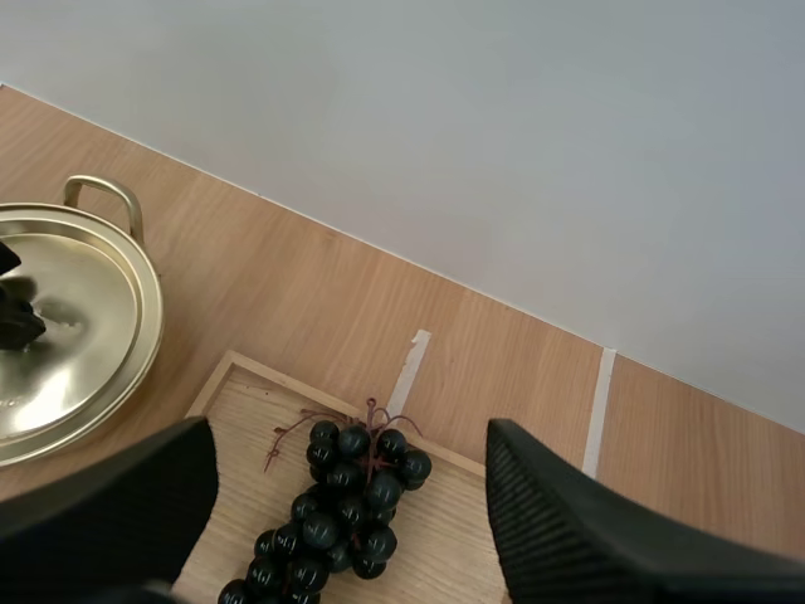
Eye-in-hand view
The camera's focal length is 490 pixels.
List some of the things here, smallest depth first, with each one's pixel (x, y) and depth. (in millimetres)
1. metal pot with lid: [91, 290], 306 mm
2. black grape bunch: [360, 472], 308 mm
3. wooden tray: [445, 553], 334 mm

